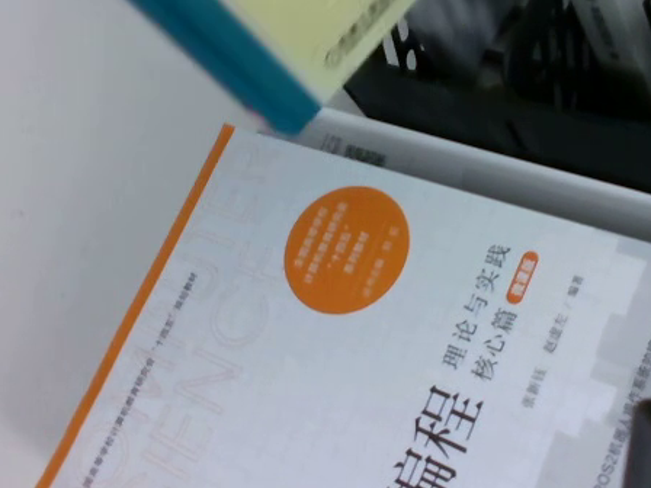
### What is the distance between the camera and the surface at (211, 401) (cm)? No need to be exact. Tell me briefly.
Roughly 33 cm.

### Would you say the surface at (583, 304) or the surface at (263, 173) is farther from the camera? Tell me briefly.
The surface at (263, 173).

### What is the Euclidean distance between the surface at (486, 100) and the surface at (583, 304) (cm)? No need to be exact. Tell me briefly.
roughly 8 cm

